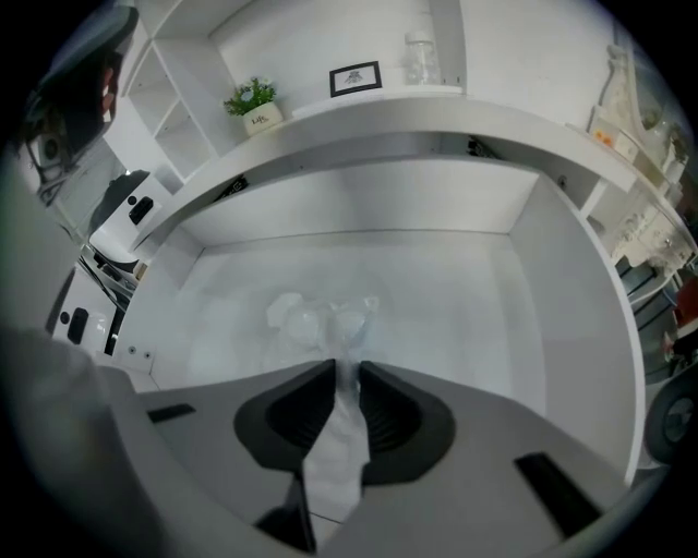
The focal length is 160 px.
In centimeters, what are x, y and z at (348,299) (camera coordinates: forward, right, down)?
(15.4, -0.3, 1.8)

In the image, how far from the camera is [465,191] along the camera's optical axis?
0.127 m

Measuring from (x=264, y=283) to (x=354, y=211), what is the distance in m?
0.137

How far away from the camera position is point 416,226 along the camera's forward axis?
17.5 centimetres

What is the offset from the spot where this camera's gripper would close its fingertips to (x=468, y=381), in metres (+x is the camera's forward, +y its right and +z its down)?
(-0.009, 0.096, 0.025)

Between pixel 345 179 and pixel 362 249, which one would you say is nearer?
pixel 345 179

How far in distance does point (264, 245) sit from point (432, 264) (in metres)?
0.225

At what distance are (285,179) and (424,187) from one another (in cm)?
14.1

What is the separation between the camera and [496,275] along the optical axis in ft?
0.434

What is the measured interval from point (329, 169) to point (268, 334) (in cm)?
17.1

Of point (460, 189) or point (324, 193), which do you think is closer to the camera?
point (460, 189)

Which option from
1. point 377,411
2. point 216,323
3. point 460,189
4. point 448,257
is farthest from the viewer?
point 216,323

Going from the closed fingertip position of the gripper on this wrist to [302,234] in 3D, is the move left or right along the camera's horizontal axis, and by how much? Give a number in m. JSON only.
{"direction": "left", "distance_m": 0.060}

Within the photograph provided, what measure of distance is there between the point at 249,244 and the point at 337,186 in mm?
179

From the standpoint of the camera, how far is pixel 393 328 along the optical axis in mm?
132

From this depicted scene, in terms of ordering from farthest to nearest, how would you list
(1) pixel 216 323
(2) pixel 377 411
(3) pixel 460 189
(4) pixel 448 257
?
1. (1) pixel 216 323
2. (4) pixel 448 257
3. (3) pixel 460 189
4. (2) pixel 377 411

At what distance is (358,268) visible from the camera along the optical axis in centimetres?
16.9

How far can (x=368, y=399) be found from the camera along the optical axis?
88 millimetres

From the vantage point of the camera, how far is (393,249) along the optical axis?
173 mm

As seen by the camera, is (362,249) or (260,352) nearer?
(260,352)

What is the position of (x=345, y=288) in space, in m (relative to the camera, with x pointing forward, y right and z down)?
(0.161, -0.006, 0.008)

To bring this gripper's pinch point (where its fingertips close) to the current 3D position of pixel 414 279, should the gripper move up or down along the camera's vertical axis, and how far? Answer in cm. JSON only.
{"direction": "up", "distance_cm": 5.3}

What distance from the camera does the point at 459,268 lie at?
14.5cm

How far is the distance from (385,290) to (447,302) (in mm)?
57

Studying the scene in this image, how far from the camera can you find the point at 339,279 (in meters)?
0.167

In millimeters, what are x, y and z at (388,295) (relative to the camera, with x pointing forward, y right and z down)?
(148, 34, 15)

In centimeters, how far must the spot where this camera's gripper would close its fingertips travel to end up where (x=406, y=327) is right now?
5.9
